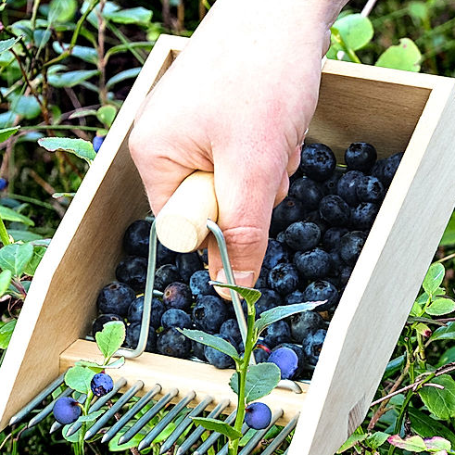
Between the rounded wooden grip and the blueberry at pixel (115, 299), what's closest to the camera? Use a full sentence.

Of the rounded wooden grip and the blueberry at pixel (115, 299), the lower depth value goes to the rounded wooden grip.

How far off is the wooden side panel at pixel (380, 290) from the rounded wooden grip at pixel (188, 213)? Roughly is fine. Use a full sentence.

A straight line from the rounded wooden grip at pixel (188, 213) to the wooden side panel at pixel (380, 290) would be 0.09m long.

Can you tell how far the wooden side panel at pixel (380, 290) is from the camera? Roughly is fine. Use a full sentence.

The camera is separated from the wooden side panel at pixel (380, 290) by 0.55m.

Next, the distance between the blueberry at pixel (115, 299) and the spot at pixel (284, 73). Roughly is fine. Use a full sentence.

The distance separating the blueberry at pixel (115, 299) and the spot at pixel (284, 73) is roughly 0.14m.

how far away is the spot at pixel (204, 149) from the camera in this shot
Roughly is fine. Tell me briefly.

The spot at pixel (204, 149) is at a depth of 0.53m.

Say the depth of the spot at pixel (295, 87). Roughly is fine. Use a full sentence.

In this image, the depth of the spot at pixel (295, 87) is roughly 0.53m.

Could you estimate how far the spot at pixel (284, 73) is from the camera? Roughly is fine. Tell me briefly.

The depth of the spot at pixel (284, 73) is 0.53m.

